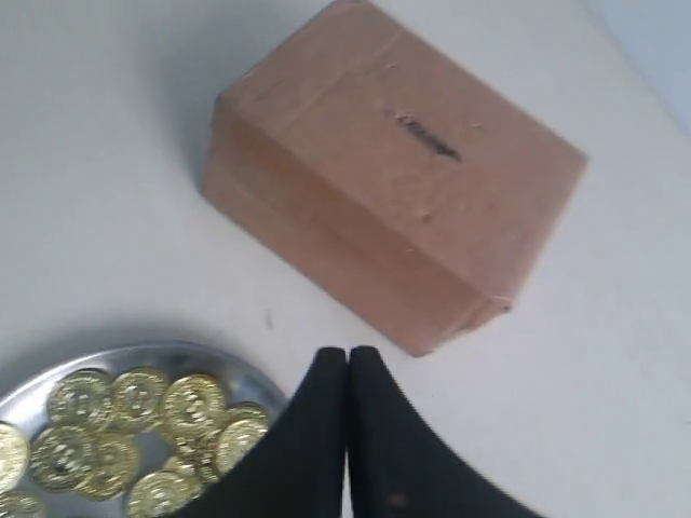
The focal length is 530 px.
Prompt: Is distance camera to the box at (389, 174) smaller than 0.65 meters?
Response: Yes.

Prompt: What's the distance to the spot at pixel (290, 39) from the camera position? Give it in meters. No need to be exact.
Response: 0.31 meters.

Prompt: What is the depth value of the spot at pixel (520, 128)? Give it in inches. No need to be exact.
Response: 13 inches.

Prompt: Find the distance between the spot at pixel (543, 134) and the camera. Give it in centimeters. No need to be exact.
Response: 33 centimeters.

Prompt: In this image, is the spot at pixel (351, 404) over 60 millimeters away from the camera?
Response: Yes.

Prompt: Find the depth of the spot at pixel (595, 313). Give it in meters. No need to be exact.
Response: 0.43 meters.

